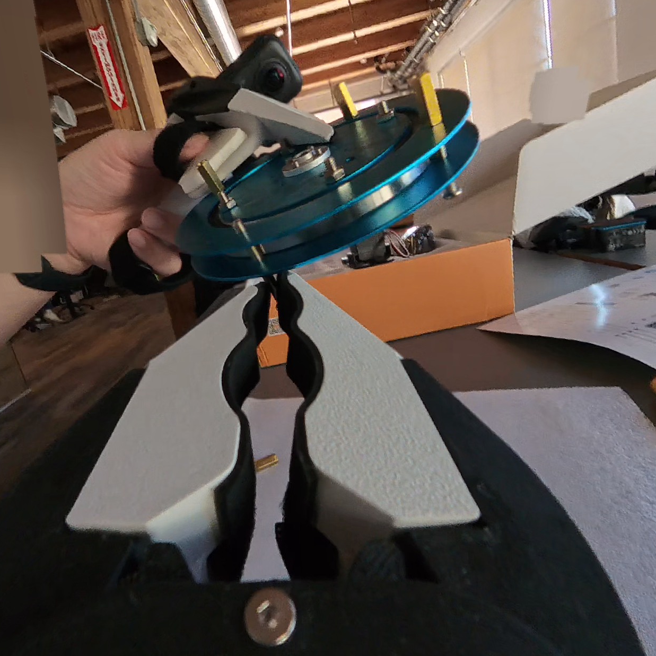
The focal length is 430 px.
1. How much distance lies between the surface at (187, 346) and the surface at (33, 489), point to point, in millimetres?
Approximately 43 millimetres
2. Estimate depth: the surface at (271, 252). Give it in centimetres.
Approximately 13.7 centimetres
